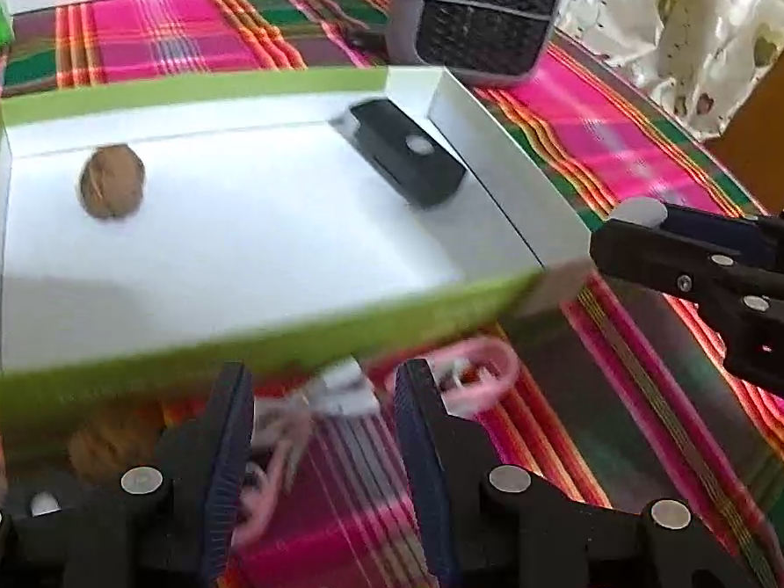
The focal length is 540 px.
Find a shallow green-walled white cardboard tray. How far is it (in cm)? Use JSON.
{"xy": [77, 389], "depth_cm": 14.3}
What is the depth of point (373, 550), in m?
0.148
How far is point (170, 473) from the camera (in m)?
0.079
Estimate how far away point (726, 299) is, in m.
0.113
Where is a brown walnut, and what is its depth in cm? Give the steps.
Position in the image: (112, 180)
Edge pixels: (111, 145), (111, 221)
Size in pixels = 221 − 145 = 76 px
True size ≈ 3.1 cm
Depth = focal length × true size ÷ size in pixels = 540 × 3.1 ÷ 76 = 22.0 cm
